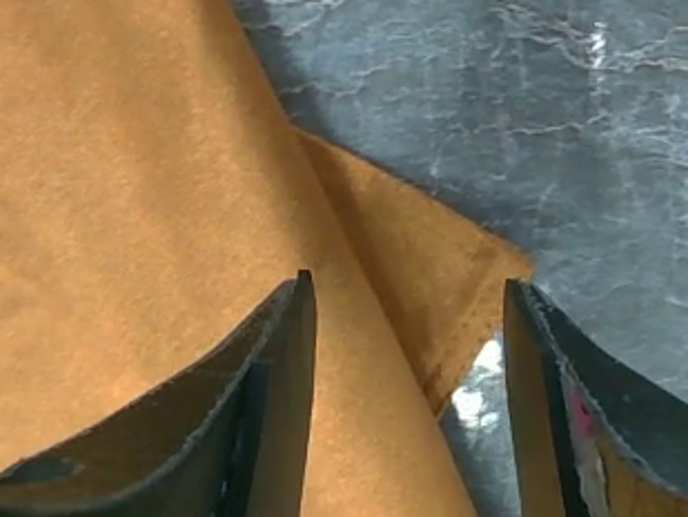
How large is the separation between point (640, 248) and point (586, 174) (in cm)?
1.9

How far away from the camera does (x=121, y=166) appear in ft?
0.573

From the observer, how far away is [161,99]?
6.60 inches

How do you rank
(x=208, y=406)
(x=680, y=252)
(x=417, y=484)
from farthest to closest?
(x=417, y=484), (x=680, y=252), (x=208, y=406)

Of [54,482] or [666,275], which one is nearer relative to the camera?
[54,482]

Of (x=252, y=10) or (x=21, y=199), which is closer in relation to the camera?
(x=252, y=10)

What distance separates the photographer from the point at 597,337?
17.6 centimetres

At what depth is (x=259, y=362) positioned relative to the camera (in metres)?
0.109

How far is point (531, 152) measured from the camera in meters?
0.162

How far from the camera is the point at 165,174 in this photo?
17.4 cm

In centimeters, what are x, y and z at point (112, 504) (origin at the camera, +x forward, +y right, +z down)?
(5.6, -1.4, 1.5)

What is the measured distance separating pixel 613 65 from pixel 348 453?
9.4 centimetres

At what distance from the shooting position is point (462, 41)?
155 millimetres

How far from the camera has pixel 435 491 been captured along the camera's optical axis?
0.189m

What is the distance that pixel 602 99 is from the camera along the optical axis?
156 mm

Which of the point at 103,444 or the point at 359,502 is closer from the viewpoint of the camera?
the point at 103,444

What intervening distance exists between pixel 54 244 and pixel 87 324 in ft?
0.062

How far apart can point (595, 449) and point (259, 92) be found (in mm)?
104

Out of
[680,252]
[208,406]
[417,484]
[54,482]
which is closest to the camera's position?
[54,482]

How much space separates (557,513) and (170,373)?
117mm

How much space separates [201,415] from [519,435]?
2.01 inches

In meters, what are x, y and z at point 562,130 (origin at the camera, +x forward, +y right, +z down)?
(0.159, 0.041, -0.024)

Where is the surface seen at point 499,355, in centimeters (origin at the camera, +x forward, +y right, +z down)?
(18.1, 3.3, 2.0)
